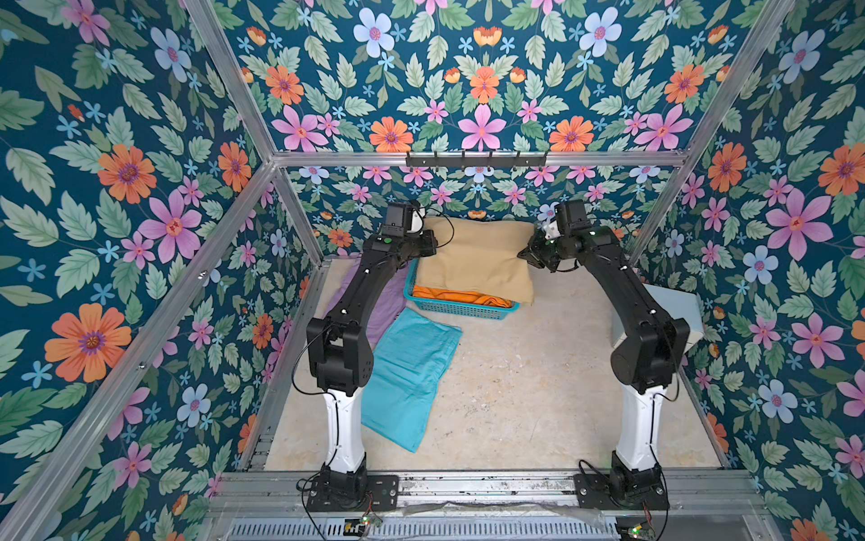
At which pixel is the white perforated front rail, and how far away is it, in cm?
(440, 529), 71.3 cm
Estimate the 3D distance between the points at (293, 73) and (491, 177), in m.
0.578
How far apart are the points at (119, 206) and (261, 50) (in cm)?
46.7
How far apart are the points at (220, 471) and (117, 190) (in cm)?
63.9
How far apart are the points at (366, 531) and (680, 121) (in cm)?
126.1
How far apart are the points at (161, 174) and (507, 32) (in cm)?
76.4
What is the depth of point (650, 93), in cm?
83.6
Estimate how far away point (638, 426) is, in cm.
60.8
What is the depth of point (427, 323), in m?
1.023
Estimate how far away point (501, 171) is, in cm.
100.7
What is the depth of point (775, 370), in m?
0.721
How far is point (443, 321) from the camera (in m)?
1.051
